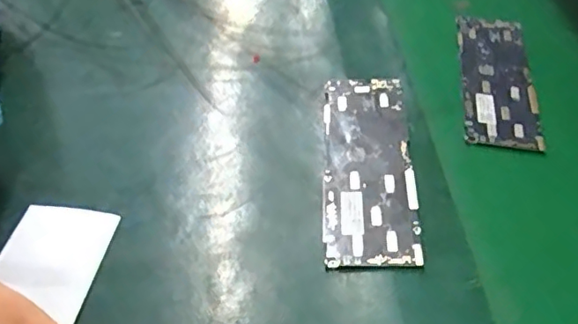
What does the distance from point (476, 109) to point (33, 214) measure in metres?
0.25

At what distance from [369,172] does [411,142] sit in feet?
0.11

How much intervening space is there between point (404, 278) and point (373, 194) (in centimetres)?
4.8

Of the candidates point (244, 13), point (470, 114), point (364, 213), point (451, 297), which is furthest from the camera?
point (244, 13)

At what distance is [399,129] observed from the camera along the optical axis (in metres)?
0.30

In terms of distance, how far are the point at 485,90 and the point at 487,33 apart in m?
0.06

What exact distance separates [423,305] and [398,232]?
3.6 cm

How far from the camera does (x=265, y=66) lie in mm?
363

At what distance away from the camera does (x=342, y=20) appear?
38.1 centimetres

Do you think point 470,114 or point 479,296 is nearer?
point 479,296

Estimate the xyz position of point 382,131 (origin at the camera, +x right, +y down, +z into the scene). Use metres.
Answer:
(0.051, -0.017, 0.304)

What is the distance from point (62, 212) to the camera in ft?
0.89

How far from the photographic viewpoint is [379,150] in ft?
0.97

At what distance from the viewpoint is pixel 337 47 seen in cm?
36.5

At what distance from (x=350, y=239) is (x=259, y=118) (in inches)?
4.54

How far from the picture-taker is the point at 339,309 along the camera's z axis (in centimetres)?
25.3

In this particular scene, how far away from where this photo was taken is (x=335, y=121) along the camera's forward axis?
31.2cm

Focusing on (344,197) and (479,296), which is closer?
(479,296)

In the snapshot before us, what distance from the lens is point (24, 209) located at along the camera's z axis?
0.27m

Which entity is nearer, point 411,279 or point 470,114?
point 411,279

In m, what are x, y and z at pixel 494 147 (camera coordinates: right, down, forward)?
(0.116, -0.008, 0.313)

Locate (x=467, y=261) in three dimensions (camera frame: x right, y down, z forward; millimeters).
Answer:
(82, 46, 253)

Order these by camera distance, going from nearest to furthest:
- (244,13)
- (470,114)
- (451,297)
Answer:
(451,297) → (470,114) → (244,13)
